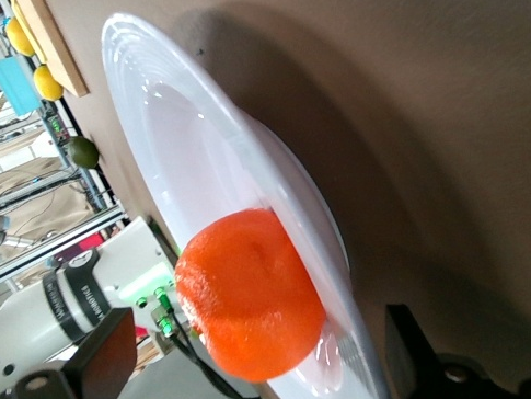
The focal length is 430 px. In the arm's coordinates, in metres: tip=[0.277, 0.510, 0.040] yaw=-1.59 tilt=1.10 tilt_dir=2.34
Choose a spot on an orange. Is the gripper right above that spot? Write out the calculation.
Orange: pixel (246, 293)
Where the gripper would land: (274, 302)
Error right in the image ≈ -0.010 m
Error up in the image ≈ 0.000 m
Image right, in the arm's axes = (cos(yaw), sin(yaw)) = (cos(-1.59), sin(-1.59)) = (-0.019, -1.000)
Image up, in the arm's axes = (-sin(yaw), cos(yaw)) = (1.000, -0.019)
Move = error right × image right + error up × image up = -0.010 × (-0.019, -1.000) + 0.000 × (1.000, -0.019) = (0.000, 0.010) m
Target = tip + move = (0.277, 0.510) + (0.000, 0.010) = (0.277, 0.520) m
Distance to move = √(0.000² + 0.010²) = 0.010 m
Lined up (within 0.02 m)? 0.010 < 0.02, so yes
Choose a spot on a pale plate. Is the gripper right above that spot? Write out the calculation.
Pale plate: pixel (210, 161)
Where the gripper would land: (274, 302)
Error right in the image ≈ -0.095 m
Error up in the image ≈ -0.014 m (measured in the arm's xy plane; from this camera angle, the point appears above the landing spot)
Image right, in the arm's axes = (cos(yaw), sin(yaw)) = (cos(-1.59), sin(-1.59)) = (-0.019, -1.000)
Image up, in the arm's axes = (-sin(yaw), cos(yaw)) = (1.000, -0.019)
Move = error right × image right + error up × image up = -0.095 × (-0.019, -1.000) + (-0.014) × (1.000, -0.019) = (-0.012, 0.095) m
Target = tip + move = (0.277, 0.510) + (-0.012, 0.095) = (0.265, 0.605) m
Distance to move = √((-0.012)² + 0.095²) = 0.096 m
Lined up (within 0.02 m)? 0.096 ≥ 0.02, so no
